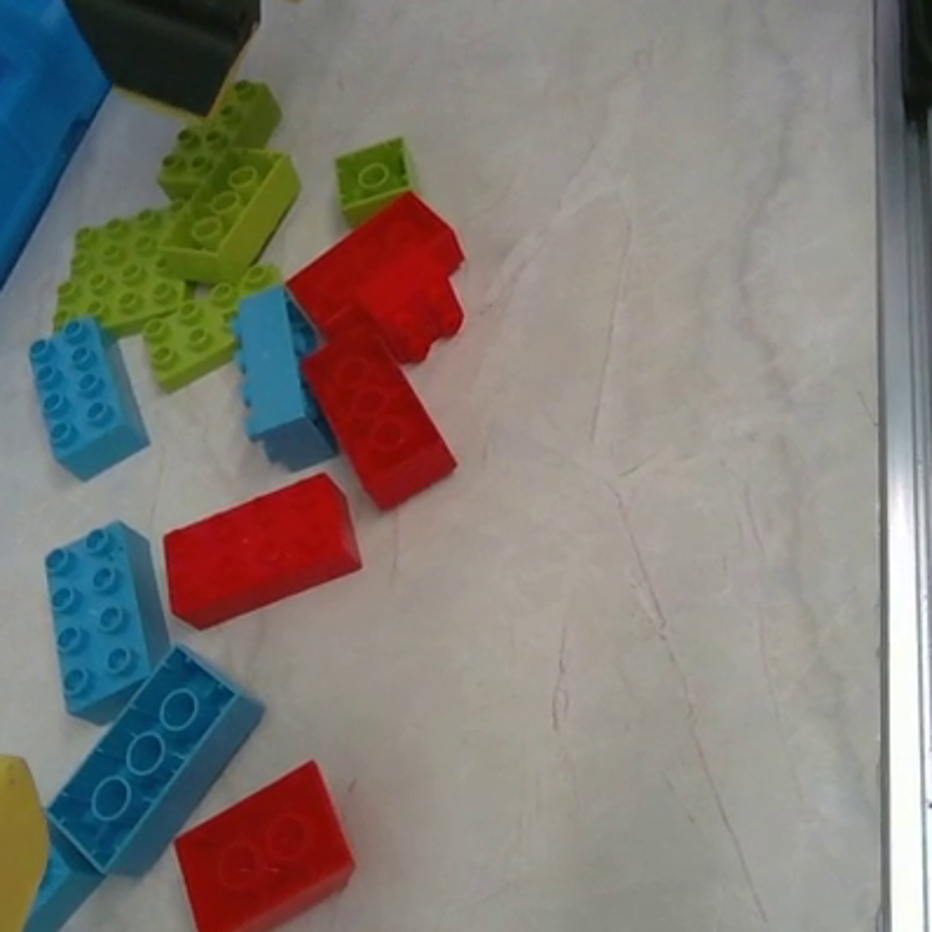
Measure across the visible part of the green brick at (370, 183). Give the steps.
True span ~ 3.2 cm
Edges: (341, 194), (412, 170)
Span in the image = sqrt((412 - 341)**2 + (194 - 170)**2) = 75 px
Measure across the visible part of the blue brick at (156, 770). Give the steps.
True span ~ 3.7 cm
Edges: (106, 731), (197, 801)
Span in the image = sqrt((197 - 106)**2 + (801 - 731)**2) = 115 px
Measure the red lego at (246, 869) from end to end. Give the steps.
True span ~ 4.8 cm
Edges: (189, 902), (338, 818)
Span in the image = sqrt((338 - 189)**2 + (902 - 818)**2) = 171 px
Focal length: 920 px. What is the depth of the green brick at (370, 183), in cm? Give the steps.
Depth = focal length * true span / span in the image = 920 * 3.2 / 75 = 39.3 cm
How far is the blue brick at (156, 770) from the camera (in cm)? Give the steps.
Depth = focal length * true span / span in the image = 920 * 3.7 / 115 = 29.6 cm
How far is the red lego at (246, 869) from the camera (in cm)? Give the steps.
Depth = focal length * true span / span in the image = 920 * 4.8 / 171 = 25.8 cm
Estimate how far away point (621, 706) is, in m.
0.278
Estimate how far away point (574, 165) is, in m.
0.387
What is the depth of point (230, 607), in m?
0.316
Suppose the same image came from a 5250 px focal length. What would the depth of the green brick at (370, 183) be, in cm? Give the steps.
Depth = focal length * true span / span in the image = 5250 * 3.2 / 75 = 224.0 cm
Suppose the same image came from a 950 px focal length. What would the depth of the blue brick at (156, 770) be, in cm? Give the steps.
Depth = focal length * true span / span in the image = 950 * 3.7 / 115 = 30.6 cm
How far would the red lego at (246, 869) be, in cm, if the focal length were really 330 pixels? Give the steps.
Depth = focal length * true span / span in the image = 330 * 4.8 / 171 = 9.3 cm
